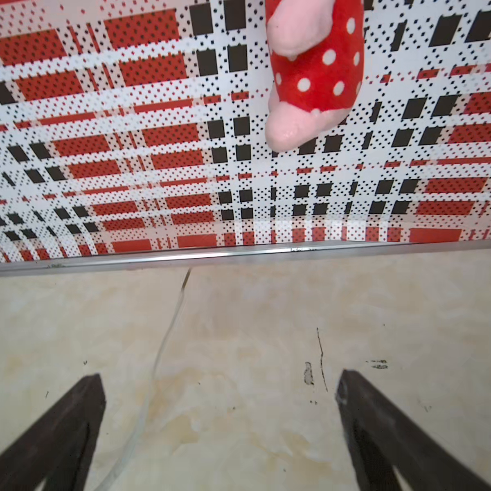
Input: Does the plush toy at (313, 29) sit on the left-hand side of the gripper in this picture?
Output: nope
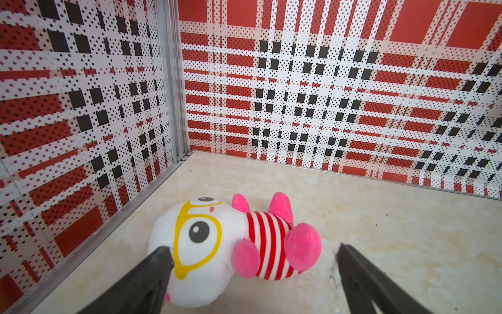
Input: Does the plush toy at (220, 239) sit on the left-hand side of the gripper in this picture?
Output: yep
